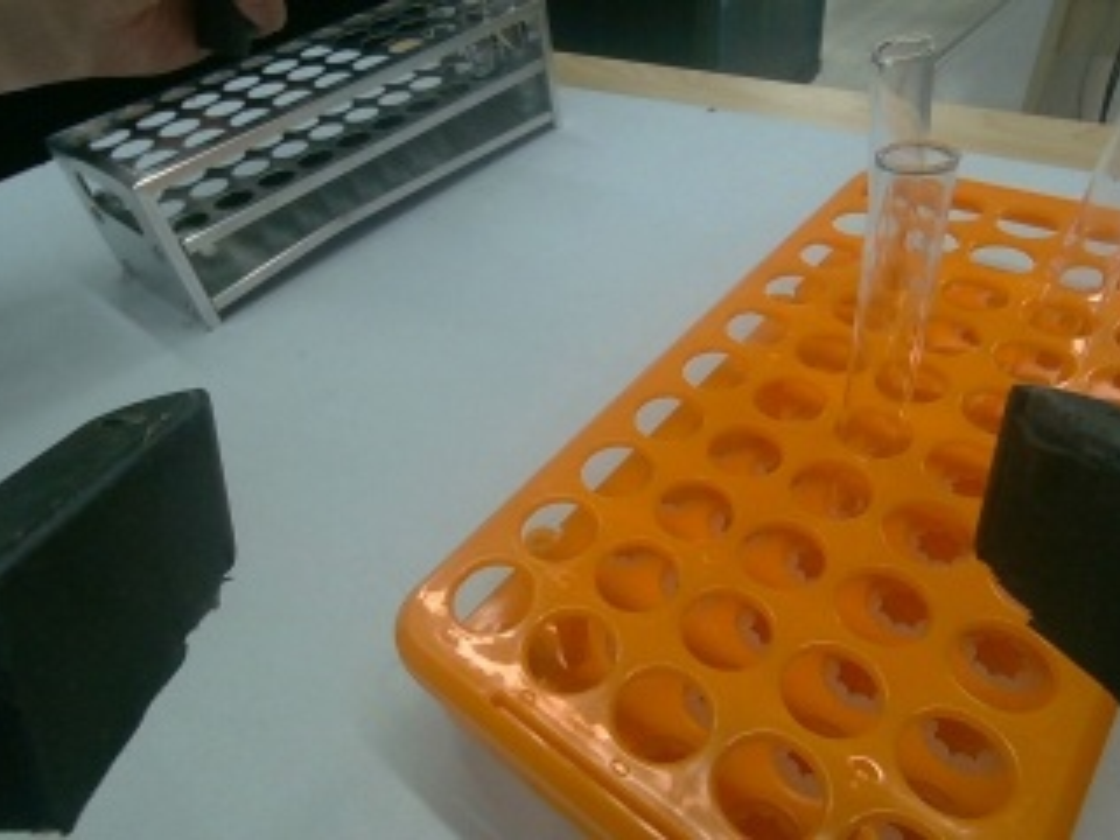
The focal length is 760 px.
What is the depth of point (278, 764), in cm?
19.6
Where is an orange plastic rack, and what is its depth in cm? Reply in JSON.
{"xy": [722, 635], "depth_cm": 15.5}
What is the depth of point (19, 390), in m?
0.339
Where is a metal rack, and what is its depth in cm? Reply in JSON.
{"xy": [232, 169], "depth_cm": 34.7}
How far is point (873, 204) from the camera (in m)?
0.153
